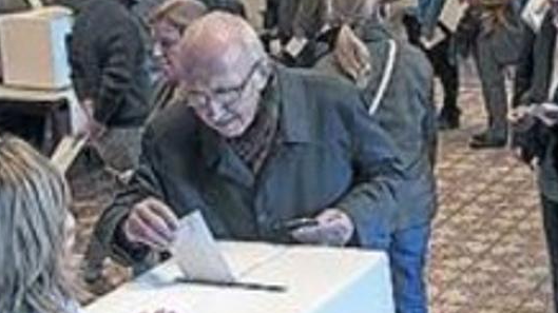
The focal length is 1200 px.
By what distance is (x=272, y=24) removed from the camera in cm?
682

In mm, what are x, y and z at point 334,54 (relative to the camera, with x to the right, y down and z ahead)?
(161, -295, 3457)

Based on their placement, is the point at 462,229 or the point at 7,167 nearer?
the point at 7,167

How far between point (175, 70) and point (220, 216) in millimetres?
336

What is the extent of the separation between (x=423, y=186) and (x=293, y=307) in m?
1.84

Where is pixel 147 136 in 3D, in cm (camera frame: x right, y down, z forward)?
(-26, -4, 246)

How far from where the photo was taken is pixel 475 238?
5.21 metres

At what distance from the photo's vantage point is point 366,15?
11.6 ft

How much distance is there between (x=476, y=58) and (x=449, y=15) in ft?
1.11

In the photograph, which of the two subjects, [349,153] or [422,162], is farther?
[422,162]

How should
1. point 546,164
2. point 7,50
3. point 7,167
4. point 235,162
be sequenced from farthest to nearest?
point 7,50 → point 546,164 → point 235,162 → point 7,167

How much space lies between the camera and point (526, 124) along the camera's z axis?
339 cm

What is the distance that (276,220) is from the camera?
2.34 metres

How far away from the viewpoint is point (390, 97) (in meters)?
3.39

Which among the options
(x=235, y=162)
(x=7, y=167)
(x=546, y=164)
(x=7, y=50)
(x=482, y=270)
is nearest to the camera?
(x=7, y=167)

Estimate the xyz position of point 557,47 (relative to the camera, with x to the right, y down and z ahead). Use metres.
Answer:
(0.81, -0.32, 3.42)

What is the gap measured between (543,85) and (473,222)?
2012mm

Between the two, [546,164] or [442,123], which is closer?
[546,164]

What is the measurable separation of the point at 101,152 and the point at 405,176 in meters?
2.25

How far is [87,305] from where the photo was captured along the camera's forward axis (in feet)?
6.34

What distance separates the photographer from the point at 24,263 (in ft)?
4.93

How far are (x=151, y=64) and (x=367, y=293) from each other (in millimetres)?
3179

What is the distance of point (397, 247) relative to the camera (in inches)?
137
